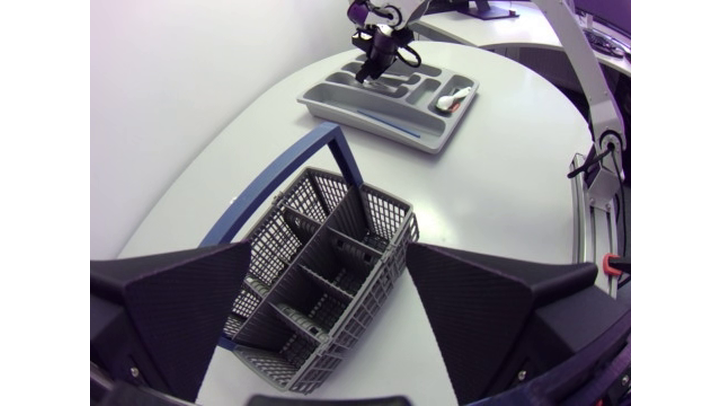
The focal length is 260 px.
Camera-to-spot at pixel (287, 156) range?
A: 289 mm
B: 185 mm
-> B
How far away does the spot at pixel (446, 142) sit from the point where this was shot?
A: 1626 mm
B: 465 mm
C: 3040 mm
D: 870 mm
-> B
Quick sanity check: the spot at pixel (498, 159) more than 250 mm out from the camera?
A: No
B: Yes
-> B
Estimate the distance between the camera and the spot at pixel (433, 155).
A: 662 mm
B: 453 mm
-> B
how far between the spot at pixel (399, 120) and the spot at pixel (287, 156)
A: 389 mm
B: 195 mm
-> A
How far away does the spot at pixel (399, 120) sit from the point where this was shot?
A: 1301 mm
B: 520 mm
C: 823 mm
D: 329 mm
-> B
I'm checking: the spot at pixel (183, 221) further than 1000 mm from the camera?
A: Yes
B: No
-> B
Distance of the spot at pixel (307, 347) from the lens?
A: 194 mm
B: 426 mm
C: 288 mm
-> C
